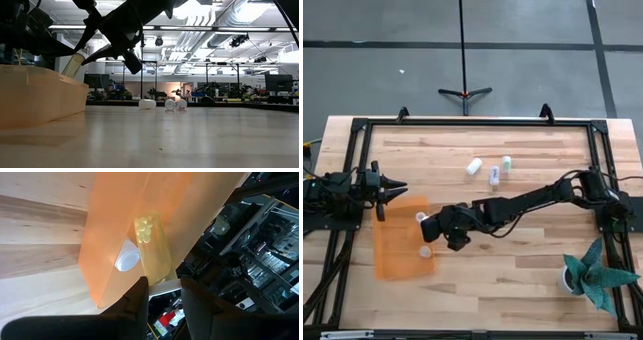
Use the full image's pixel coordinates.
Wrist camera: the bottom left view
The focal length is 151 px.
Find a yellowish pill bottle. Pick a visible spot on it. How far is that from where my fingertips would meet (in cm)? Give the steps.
Where the fingertips would meet: at (166, 281), depth ≈ 10.9 cm
Yellowish pill bottle: at (153, 248), depth ≈ 11.6 cm
Forward = object depth - fingertip depth = 11.6 - 10.9 = 0.7 cm
Right of the fingertips ≈ -0.9 cm
Down from the fingertips ≈ -2.4 cm
Straight-line distance = √(forward² + right² + down²) = √(0.7² + (-0.9)² + (-2.4)²) = 2.7 cm
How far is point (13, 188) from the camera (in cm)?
10.2
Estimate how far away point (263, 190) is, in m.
0.280
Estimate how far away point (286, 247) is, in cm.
263.7
